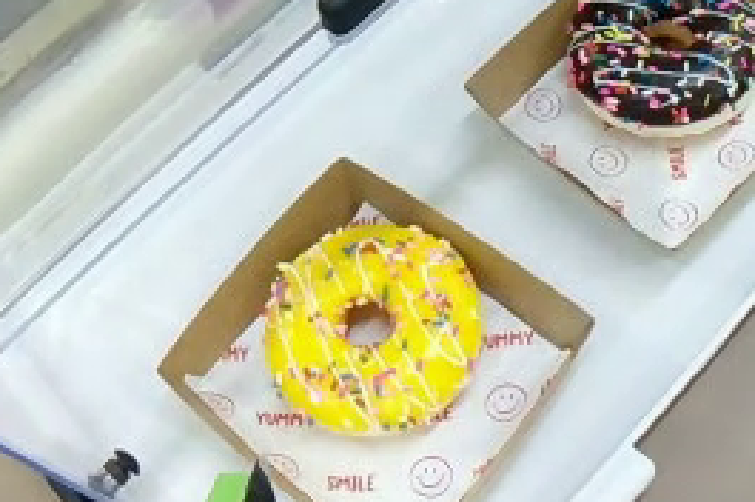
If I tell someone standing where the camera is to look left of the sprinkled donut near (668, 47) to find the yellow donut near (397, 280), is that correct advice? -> yes
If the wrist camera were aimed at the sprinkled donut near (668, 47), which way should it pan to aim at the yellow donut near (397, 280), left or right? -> left
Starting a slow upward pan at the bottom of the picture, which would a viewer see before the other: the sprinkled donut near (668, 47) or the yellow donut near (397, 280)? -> the yellow donut
